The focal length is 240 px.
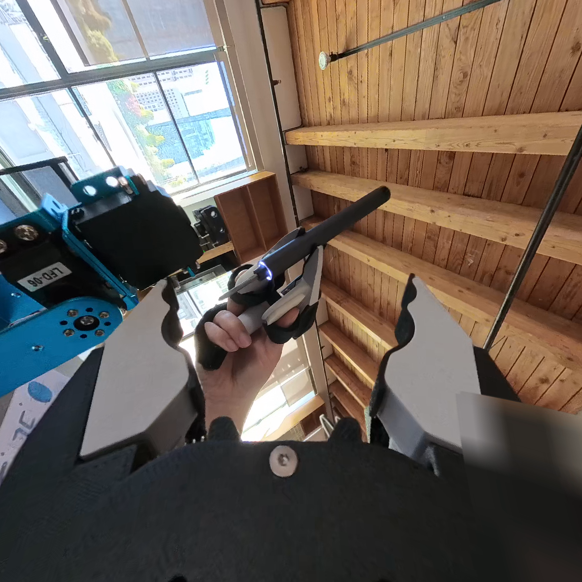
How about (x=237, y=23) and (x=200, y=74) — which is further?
(x=200, y=74)

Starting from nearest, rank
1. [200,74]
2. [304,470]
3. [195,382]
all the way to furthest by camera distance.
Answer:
[304,470]
[195,382]
[200,74]

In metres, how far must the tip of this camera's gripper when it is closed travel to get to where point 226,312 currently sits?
0.115

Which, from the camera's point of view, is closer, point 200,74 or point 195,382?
point 195,382

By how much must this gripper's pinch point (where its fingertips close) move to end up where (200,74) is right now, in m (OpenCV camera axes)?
(-1.011, -2.400, 2.569)

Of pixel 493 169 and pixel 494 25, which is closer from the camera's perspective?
pixel 494 25

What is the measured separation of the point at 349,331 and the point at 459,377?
16.224 feet

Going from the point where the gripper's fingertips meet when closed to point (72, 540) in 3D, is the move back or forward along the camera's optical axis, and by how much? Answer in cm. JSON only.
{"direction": "back", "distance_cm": 11.2}

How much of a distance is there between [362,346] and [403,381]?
4.878 meters

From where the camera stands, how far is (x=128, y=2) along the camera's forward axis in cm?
224.5

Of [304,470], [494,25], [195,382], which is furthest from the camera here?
[494,25]

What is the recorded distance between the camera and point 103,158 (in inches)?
105.21

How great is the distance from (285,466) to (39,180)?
2548mm

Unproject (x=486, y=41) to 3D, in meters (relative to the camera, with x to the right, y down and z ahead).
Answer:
(1.155, -1.471, 1.441)

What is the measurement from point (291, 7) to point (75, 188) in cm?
376.7

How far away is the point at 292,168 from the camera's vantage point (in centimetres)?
345.8

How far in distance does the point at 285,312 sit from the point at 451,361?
0.149 meters

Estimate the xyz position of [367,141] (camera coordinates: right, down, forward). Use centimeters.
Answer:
(65.8, -128.4, 210.0)

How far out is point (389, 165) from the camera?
2.387 meters

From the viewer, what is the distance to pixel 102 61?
233.9cm

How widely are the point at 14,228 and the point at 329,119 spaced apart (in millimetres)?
3343

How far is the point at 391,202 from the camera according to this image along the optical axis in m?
2.180

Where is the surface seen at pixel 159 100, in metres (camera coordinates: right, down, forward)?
(-1.435, -2.077, 2.666)

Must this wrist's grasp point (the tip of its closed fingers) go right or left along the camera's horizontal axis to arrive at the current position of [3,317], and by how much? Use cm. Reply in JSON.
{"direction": "left", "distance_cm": 15.3}

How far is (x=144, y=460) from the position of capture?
0.190 feet

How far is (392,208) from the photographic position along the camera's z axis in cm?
220.2

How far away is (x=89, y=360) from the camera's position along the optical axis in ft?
0.255
